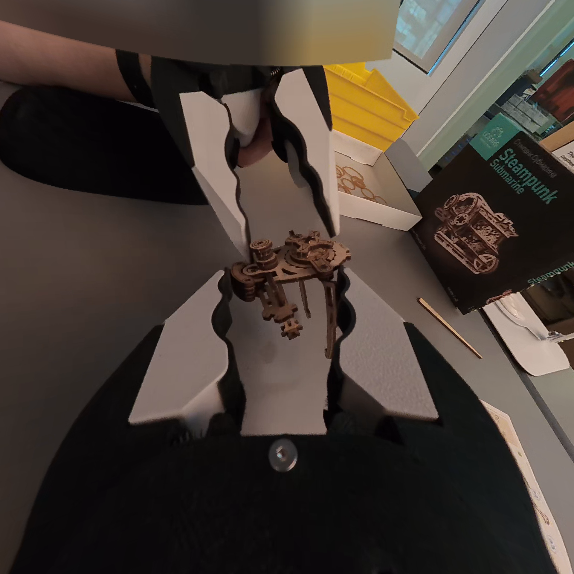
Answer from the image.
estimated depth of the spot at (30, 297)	15 cm.
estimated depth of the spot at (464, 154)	33 cm.
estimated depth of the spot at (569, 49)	266 cm.
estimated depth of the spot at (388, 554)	4 cm.
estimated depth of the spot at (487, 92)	249 cm.
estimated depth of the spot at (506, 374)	31 cm.
